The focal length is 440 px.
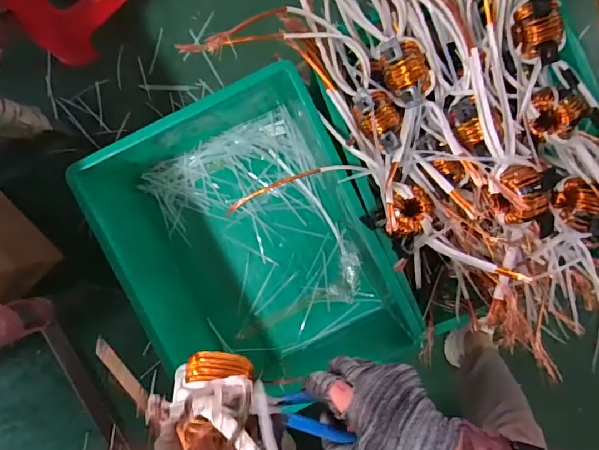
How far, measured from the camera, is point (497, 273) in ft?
2.176

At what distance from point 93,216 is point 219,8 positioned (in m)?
0.614

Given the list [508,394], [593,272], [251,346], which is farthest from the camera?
[251,346]

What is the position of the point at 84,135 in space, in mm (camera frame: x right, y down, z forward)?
(-516, -216, 1068)

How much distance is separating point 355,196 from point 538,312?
329mm

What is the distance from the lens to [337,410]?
0.354 m

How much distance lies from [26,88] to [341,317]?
105.2cm

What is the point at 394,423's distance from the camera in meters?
0.339

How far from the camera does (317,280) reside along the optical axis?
95.5cm

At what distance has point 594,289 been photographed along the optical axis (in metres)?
0.698

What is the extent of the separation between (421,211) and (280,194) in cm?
34.7

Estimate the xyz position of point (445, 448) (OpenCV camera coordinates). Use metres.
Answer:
(0.111, 0.170, 0.338)

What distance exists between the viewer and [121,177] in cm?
87.9

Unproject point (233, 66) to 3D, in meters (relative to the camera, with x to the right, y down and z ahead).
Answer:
(-0.159, -0.382, 1.071)

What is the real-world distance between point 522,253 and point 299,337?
1.590 ft

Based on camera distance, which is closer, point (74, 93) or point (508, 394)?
point (508, 394)

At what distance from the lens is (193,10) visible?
105.1 cm

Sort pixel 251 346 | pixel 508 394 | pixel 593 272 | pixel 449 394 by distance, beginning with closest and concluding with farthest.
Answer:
1. pixel 593 272
2. pixel 508 394
3. pixel 251 346
4. pixel 449 394

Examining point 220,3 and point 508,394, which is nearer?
point 508,394

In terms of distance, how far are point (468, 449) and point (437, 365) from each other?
2.641 ft

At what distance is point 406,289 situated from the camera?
0.732 meters

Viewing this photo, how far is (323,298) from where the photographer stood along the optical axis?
95.7 cm
